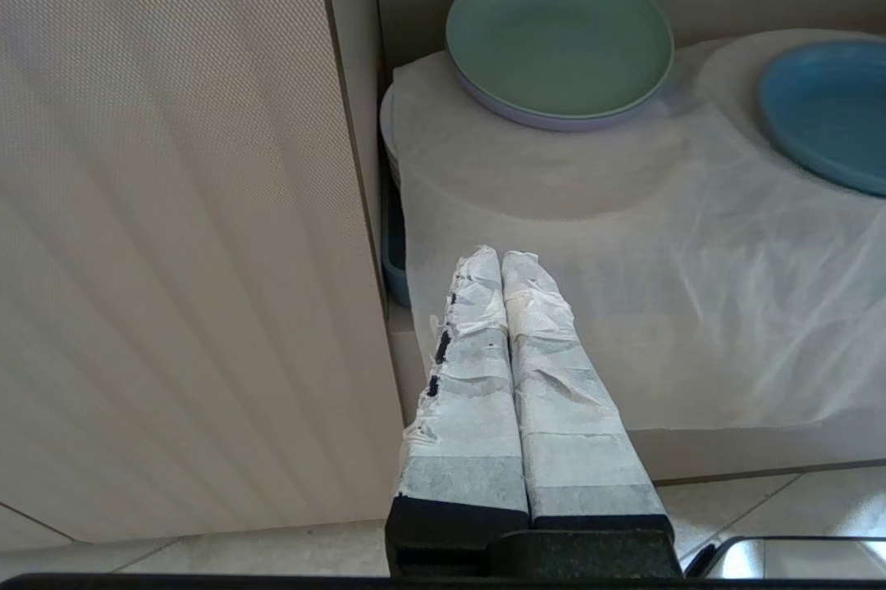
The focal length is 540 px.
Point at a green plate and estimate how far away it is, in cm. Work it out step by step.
Position in the image: (560, 52)
Edges: (454, 65), (671, 65)
Apparent size = 671 - 454 = 217 px
Physical size: about 18.6 cm
Depth = focal length * physical size / apparent size = 540 * 18.6 / 217 = 46.3 cm
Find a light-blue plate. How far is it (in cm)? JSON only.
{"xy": [872, 114], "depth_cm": 44.9}
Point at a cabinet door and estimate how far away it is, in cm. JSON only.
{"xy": [134, 246], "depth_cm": 27.4}
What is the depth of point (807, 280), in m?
0.386
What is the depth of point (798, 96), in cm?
46.0
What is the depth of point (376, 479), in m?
0.543
